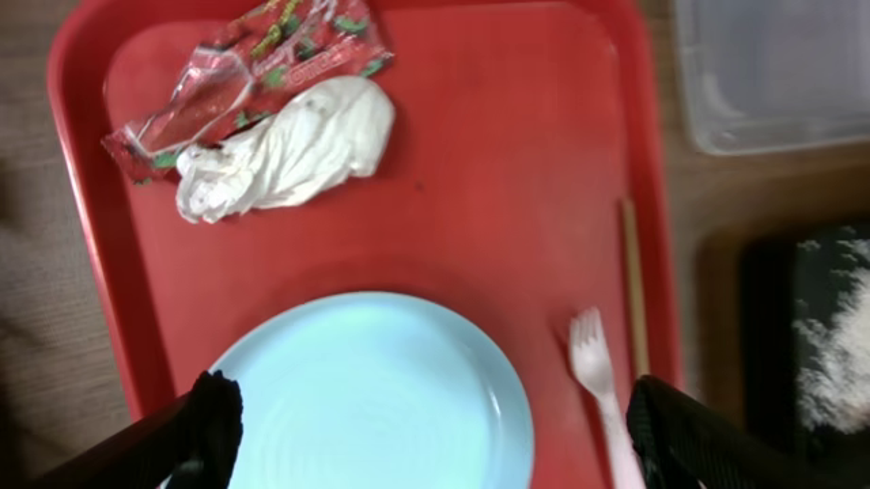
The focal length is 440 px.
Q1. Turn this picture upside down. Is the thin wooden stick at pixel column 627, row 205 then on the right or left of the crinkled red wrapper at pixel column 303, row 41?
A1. left

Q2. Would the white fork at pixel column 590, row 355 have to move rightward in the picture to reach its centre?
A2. no

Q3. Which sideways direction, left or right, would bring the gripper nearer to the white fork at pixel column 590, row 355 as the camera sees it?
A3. right

